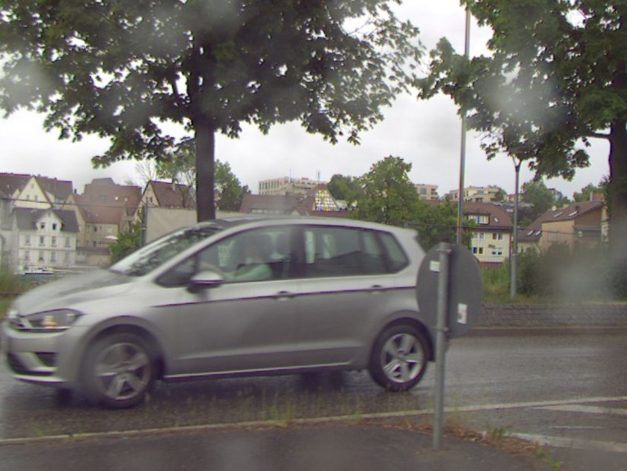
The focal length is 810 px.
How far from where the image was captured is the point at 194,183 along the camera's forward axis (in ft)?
40.1

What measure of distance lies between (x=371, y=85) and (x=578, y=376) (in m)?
5.03

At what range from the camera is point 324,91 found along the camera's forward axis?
12.8 m

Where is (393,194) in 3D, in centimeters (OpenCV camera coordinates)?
(744, -364, 7685)

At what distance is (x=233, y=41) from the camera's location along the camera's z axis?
10473mm

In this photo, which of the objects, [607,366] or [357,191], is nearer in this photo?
[607,366]

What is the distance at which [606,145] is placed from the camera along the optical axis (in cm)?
1737

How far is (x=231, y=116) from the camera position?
41.2 feet

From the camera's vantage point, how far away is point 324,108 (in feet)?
40.5

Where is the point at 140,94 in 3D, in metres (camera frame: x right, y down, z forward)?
(-2.61, -2.04, 11.95)

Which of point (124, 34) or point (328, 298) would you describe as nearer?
point (328, 298)

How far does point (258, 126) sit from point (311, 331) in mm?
6595

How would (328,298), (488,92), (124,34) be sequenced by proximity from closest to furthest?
(328,298) < (124,34) < (488,92)

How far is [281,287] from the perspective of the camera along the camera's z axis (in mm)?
7126

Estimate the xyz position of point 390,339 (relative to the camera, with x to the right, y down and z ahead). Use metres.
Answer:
(0.70, 0.93, 7.62)

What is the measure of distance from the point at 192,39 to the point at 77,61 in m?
1.61

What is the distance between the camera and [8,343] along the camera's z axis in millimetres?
9246

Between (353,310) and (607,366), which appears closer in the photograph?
(353,310)

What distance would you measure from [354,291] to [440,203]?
6738 cm

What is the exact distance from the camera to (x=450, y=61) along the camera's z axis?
1963cm

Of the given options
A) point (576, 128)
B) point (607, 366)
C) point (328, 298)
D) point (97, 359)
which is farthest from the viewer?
point (576, 128)

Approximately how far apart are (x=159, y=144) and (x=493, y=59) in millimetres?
9113

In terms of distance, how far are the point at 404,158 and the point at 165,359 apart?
72.7 meters
